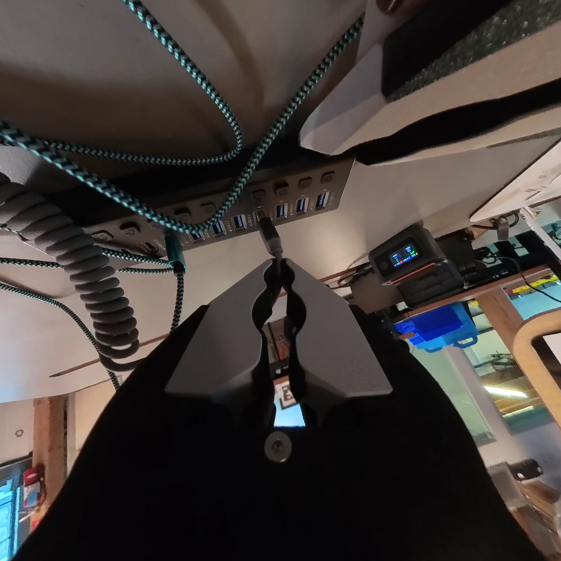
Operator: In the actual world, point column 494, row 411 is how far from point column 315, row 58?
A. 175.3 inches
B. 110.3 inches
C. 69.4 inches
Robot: A. 175.3 inches
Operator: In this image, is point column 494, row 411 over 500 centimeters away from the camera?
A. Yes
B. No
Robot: B. No
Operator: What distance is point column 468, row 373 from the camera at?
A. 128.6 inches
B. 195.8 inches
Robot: A. 128.6 inches
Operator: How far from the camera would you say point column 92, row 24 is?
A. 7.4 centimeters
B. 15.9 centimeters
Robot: A. 7.4 centimeters
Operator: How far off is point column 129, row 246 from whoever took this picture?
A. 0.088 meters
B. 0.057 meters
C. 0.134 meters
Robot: C. 0.134 meters
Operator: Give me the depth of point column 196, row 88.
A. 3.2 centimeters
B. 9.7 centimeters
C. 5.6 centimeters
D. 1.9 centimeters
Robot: B. 9.7 centimeters
